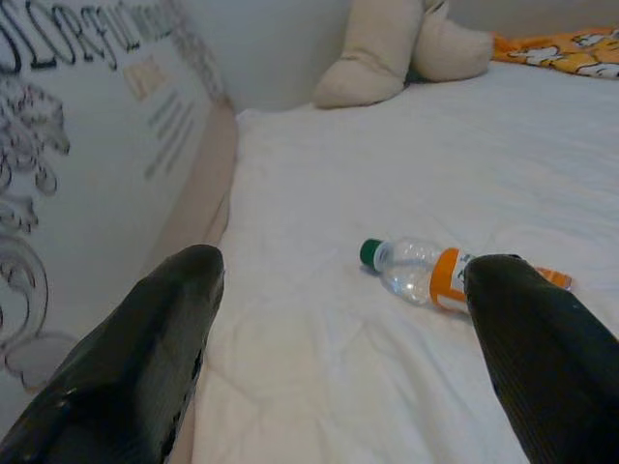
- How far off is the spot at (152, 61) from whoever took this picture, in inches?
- Around 24.1 inches.
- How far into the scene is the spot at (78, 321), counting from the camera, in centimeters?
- Its depth is about 26.4 centimeters.
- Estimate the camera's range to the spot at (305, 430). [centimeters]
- Somewhere near 27.8 centimeters.
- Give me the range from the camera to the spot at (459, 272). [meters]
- 0.330 meters from the camera.
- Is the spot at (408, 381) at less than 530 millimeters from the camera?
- yes
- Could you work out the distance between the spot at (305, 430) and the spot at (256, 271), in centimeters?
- 21.4 centimeters or so.
